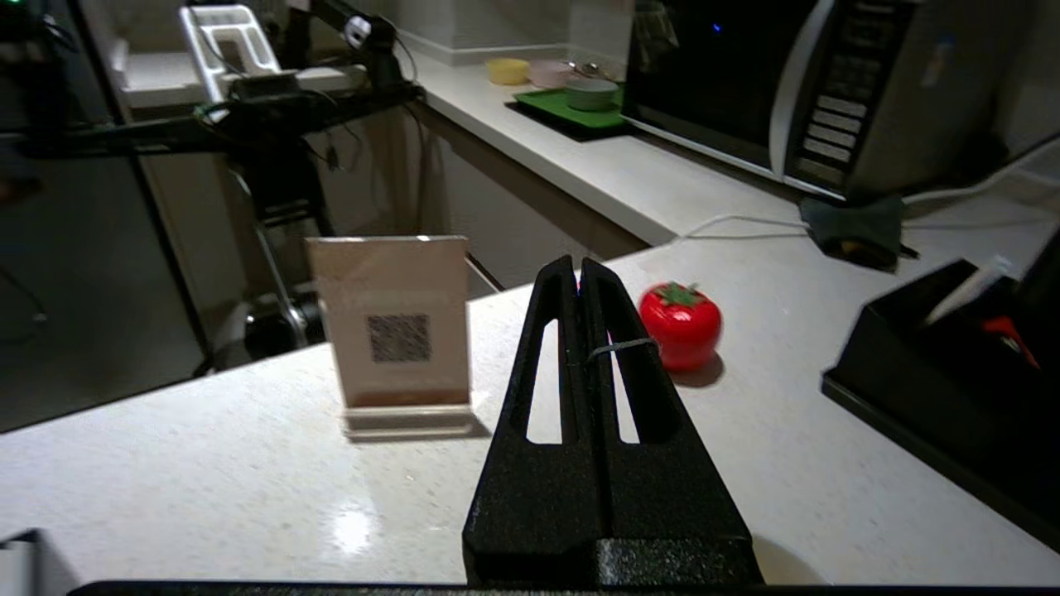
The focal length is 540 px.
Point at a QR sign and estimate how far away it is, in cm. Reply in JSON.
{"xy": [399, 334], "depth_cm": 38.9}
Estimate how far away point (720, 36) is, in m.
0.804
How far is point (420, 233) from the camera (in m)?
1.738
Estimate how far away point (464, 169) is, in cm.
130.6
